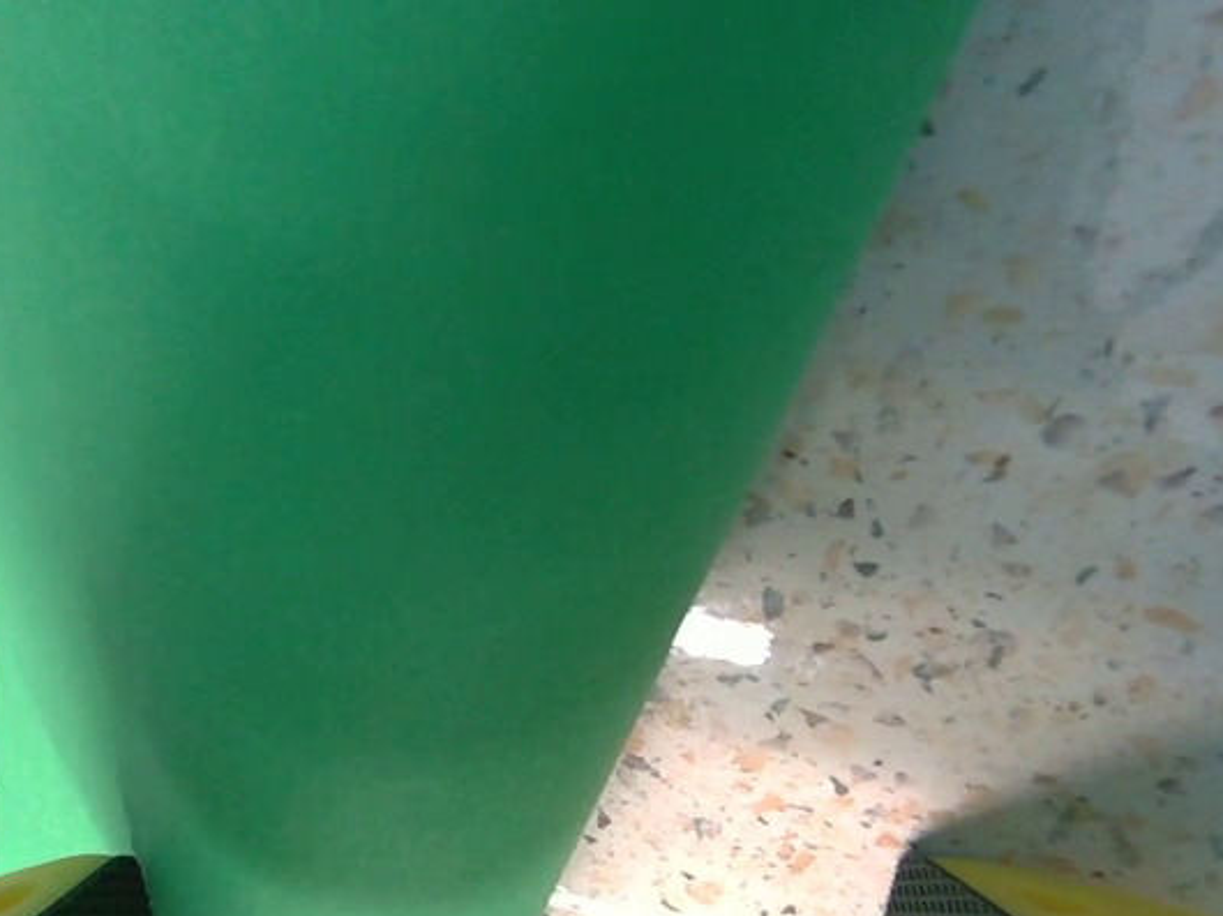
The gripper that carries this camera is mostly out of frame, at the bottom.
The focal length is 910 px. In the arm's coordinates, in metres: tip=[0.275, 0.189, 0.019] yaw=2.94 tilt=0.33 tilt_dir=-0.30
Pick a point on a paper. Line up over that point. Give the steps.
Paper: pixel (391, 416)
Spot straight below the gripper: (537, 859)
Error right in the image ~ -0.010 m
Error up in the image ~ 0.050 m
Image right, in the arm's axes = (cos(yaw), sin(yaw)) = (cos(2.94), sin(2.94)) = (-0.980, 0.200)
Image up, in the arm's axes = (-sin(yaw), cos(yaw)) = (-0.200, -0.980)
Move = error right * image right + error up * image up = -0.010 * (-0.980, 0.200) + 0.050 * (-0.200, -0.980) = (0.000, -0.051) m
Target = tip + move = (0.275, 0.189) + (0.000, -0.051) = (0.275, 0.138) m
Distance to move = sqrt(0.000**2 + (-0.051)**2) = 0.051 m
Lined up already (within 0.02 m)? 0.051 >= 0.02, so no
